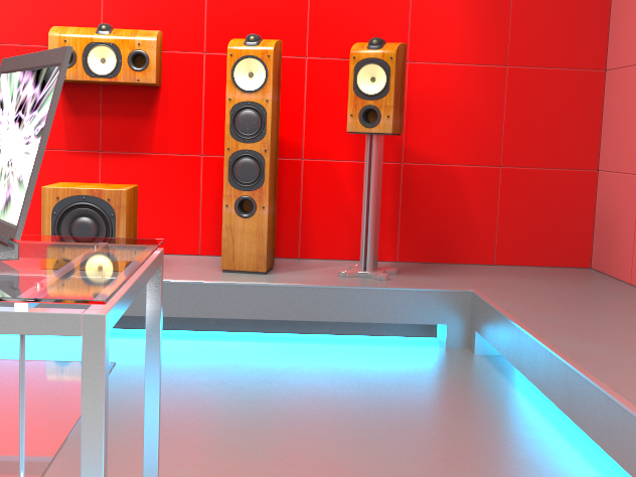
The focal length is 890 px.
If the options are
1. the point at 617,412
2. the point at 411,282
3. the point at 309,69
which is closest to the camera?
the point at 617,412

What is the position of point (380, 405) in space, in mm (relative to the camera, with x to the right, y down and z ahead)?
(207, 548, 2938)

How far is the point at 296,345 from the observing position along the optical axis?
3.71m

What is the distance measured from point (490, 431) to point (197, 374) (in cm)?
108

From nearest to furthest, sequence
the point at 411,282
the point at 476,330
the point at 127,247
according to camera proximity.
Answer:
the point at 127,247, the point at 476,330, the point at 411,282

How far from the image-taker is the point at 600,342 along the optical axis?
2.86 metres

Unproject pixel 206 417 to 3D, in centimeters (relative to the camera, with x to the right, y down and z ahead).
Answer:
(-34, 55, 274)

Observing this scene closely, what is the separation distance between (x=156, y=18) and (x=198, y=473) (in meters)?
2.68

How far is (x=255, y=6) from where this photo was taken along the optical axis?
14.2ft

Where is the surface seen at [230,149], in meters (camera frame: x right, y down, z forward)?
(-0.38, -0.39, 3.91)

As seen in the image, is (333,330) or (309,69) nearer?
(333,330)

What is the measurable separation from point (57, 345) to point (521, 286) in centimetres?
198

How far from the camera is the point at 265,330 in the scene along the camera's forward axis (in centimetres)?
393

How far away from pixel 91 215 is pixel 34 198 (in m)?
0.72

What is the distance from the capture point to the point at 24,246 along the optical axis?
4.37 ft

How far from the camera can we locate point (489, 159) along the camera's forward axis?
4.50 metres

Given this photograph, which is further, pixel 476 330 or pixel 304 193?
pixel 304 193

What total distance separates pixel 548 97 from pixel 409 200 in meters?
0.87

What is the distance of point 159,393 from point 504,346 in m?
1.99

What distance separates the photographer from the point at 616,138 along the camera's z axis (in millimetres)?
4320

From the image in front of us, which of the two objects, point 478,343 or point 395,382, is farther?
point 478,343

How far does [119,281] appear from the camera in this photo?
1062 mm

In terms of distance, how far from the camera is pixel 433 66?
4426 mm
